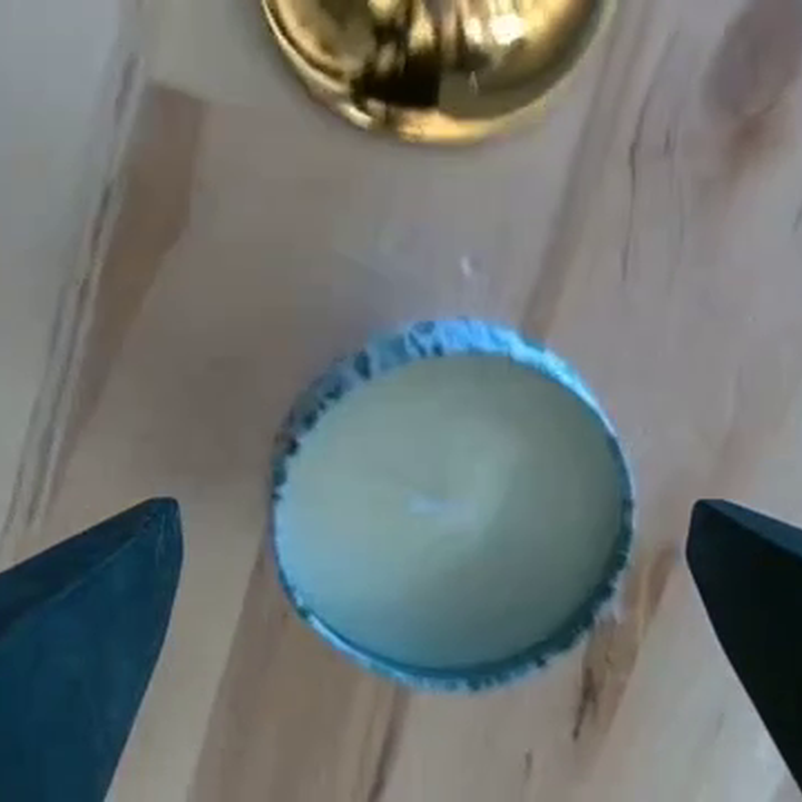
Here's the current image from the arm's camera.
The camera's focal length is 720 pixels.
Input: What forward advance puts the fingertips level with the small white candle cup at (453, 502)? (Unit: m) Tell me briefly.
Output: 0.014 m along the approach axis.
